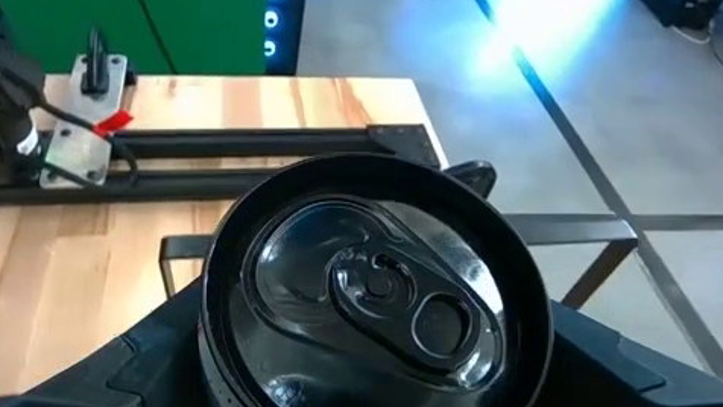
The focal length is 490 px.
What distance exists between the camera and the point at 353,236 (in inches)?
3.47

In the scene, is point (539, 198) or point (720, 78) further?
point (720, 78)

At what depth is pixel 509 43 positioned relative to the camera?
8.360 feet

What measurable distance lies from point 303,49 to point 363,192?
225.5 centimetres

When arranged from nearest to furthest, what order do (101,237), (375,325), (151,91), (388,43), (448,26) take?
(375,325) → (101,237) → (151,91) → (388,43) → (448,26)

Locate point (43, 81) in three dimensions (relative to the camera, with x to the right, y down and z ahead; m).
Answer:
(-0.242, -0.093, 0.355)

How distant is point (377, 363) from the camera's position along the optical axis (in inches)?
3.02

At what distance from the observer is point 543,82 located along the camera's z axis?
2329mm

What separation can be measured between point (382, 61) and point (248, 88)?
1.799 metres

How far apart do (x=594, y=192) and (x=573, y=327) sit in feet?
6.403

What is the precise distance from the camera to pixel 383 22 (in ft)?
8.214

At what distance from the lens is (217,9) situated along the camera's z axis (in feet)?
4.221

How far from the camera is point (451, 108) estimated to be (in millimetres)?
2088

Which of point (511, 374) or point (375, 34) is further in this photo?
point (375, 34)

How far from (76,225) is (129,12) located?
1.046 m

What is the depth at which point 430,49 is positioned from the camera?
94.23 inches

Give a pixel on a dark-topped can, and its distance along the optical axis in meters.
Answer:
(371, 312), 0.079 meters

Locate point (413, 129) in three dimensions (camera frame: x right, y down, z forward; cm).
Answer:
(5.2, -7.4, 50.5)
